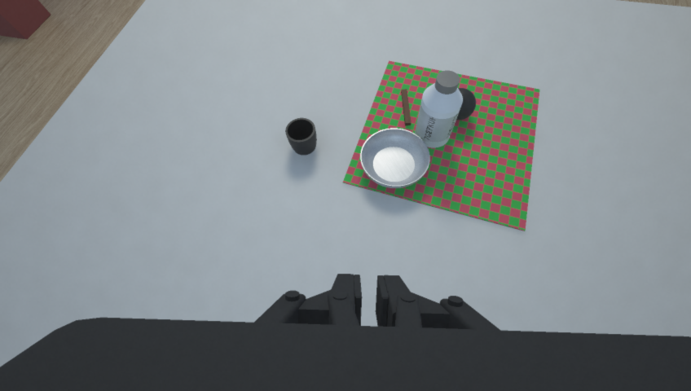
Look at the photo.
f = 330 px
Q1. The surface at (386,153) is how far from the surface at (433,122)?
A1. 3.4 in

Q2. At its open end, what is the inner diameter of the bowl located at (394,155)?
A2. 3.9 in

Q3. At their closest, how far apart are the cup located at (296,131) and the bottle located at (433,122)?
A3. 6.2 in

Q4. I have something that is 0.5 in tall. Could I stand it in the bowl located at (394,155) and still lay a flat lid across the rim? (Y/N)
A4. Y

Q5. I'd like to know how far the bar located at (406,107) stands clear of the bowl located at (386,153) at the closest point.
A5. 1.3 in

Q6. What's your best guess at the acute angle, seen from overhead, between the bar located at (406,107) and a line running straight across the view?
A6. 89°

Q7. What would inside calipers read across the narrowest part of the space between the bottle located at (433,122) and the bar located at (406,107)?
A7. 0.4 in

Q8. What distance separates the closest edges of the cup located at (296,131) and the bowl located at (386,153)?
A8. 3.0 in

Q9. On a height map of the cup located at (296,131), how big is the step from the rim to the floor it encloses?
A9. 1.5 in

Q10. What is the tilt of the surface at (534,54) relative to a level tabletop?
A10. 0°

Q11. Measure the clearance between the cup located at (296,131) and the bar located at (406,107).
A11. 5.8 in

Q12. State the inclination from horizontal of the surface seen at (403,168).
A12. 0°

